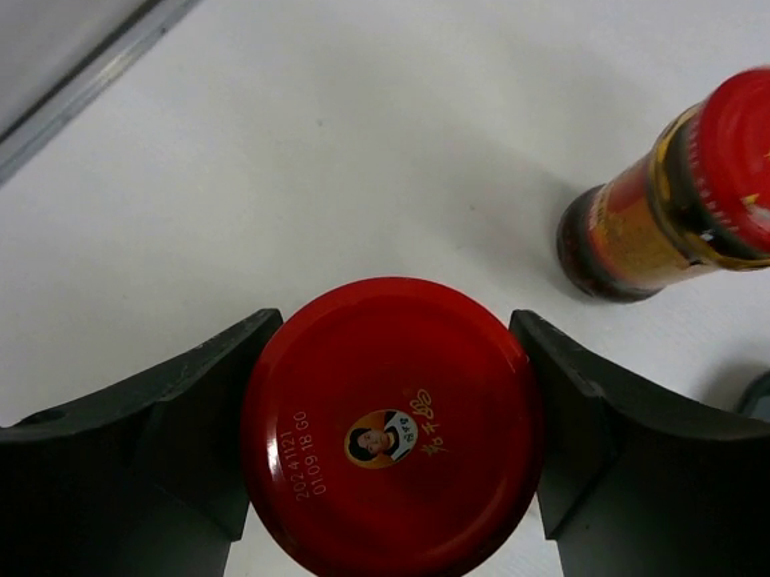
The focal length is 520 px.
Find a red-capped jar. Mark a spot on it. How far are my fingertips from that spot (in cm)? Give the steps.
Where the fingertips would meet: pixel (395, 322), depth ≈ 14.9 cm
Red-capped jar: pixel (739, 187), depth ≈ 16.2 cm
Forward = object depth - fingertip depth = 16.2 - 14.9 = 1.3 cm
Right of the fingertips ≈ 10.8 cm
Down from the fingertips ≈ -4.1 cm
Straight-line distance = sqrt(forward^2 + right^2 + down^2) = sqrt(1.3^2 + 10.8^2 + (-4.1)^2) = 11.6 cm
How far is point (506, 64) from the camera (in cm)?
31.9
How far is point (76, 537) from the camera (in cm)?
6.4
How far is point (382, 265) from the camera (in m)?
0.28
